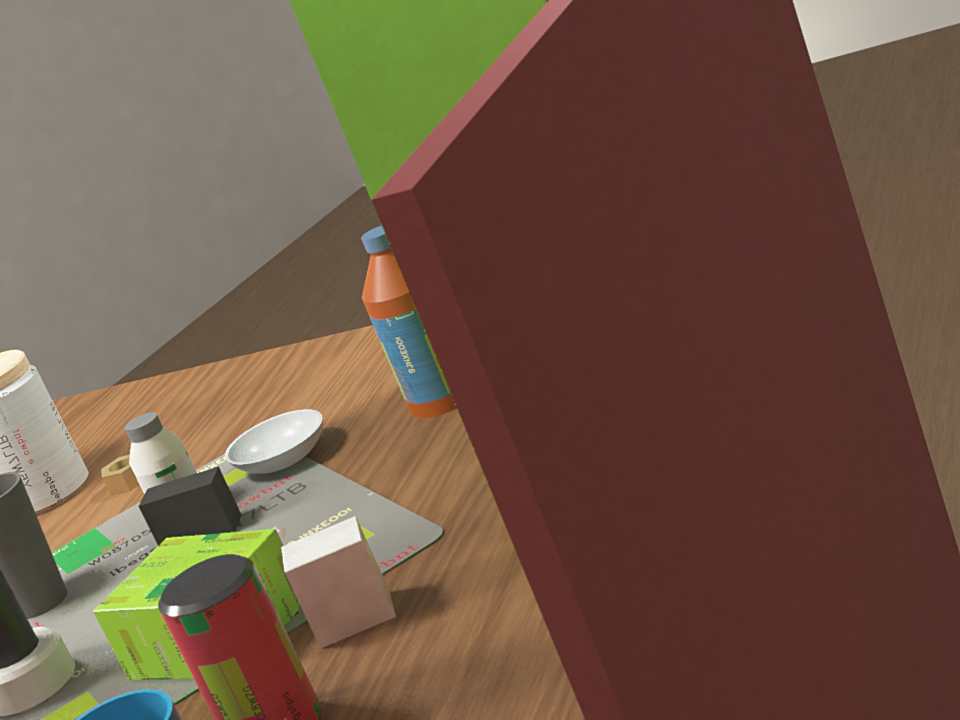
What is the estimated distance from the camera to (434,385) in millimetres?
1514

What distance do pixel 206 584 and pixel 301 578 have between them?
12.2cm

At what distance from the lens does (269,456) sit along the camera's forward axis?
1567mm

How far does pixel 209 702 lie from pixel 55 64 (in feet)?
14.10

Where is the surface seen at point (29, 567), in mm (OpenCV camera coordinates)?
(-374, 172, 1425)

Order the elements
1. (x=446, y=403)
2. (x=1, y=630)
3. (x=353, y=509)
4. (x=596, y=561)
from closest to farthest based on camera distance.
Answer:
(x=596, y=561) < (x=1, y=630) < (x=353, y=509) < (x=446, y=403)

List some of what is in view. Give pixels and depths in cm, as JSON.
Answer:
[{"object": "nut", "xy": [119, 476], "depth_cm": 162.9}, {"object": "bowl", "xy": [276, 442], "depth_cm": 158.5}]

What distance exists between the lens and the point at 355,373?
5.580 feet

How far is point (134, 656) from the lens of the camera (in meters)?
1.26

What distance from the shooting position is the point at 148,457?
1472mm

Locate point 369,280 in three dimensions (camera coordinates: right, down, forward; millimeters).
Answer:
(-97, -70, 1501)

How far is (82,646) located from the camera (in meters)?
1.36

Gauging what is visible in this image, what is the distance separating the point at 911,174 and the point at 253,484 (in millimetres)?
3150

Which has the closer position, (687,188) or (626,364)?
(626,364)

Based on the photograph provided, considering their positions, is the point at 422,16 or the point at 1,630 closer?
the point at 422,16

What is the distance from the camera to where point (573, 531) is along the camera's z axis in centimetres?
82.3

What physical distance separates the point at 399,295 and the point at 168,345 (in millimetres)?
3959

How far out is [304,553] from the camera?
3.963ft
